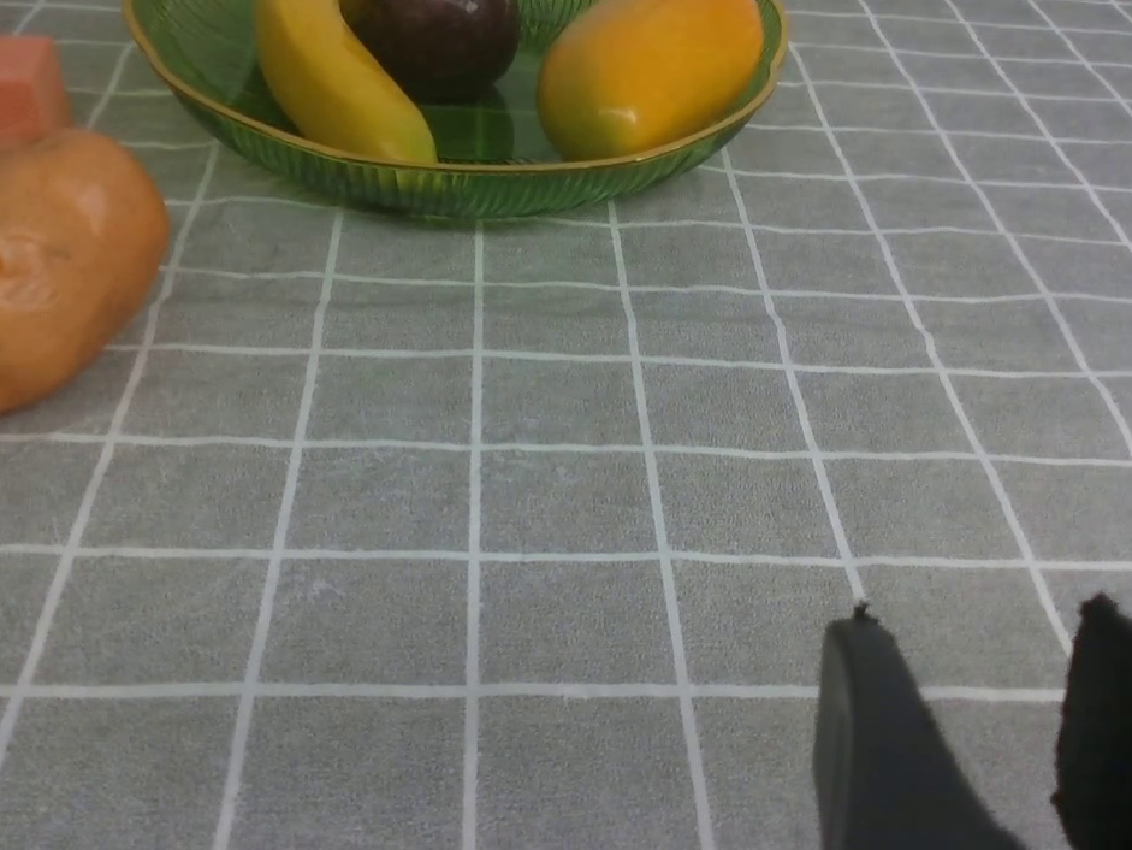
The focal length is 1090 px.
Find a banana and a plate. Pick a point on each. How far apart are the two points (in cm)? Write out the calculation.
Banana: pixel (348, 107), depth ~ 37.6 cm
Plate: pixel (498, 177), depth ~ 35.4 cm
Difference in the image plane ~ 6.0 cm
Depth difference = 37.6 - 35.4 = 2.2 cm
Total distance = sqrt(difference in the image plane**2 + depth difference**2) = sqrt(6.0**2 + 2.2**2) = 6.4 cm
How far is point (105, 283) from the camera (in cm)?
29.2
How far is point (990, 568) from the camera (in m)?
0.286
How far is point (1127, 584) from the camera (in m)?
0.286
